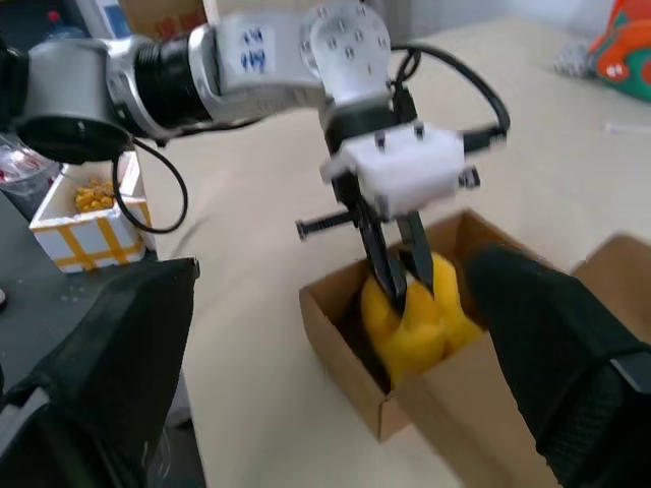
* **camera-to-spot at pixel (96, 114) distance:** 255 millimeters
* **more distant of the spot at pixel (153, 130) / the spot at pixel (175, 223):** the spot at pixel (175, 223)
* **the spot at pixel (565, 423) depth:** 65 millimeters
